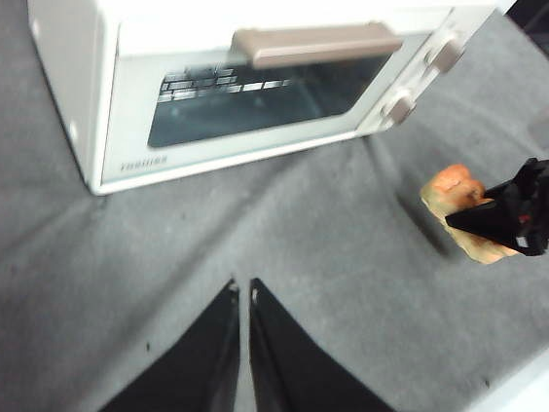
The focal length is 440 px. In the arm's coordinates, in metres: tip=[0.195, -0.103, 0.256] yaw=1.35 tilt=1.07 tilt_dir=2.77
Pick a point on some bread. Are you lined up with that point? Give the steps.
Bread: pixel (452, 197)
Going straight down, the gripper lands: below the picture
Error right in the picture ≈ 0.277 m
Error up in the picture ≈ 0.225 m
Picture right, in the arm's axes = (cos(yaw), sin(yaw)) = (cos(1.35), sin(1.35)) = (0.219, 0.976)
Picture up, in the arm's axes = (-sin(yaw), cos(yaw)) = (-0.976, 0.219)
Move = error right * picture right + error up * picture up = 0.277 * (0.219, 0.976) + 0.225 * (-0.976, 0.219) = (-0.159, 0.320) m
Target = tip + move = (0.195, -0.103) + (-0.159, 0.320) = (0.036, 0.217) m
Length of the move = sqrt((-0.159)^2 + 0.320^2) = 0.357 m
Lined up (within 0.02 m)? 0.357 >= 0.02, so no
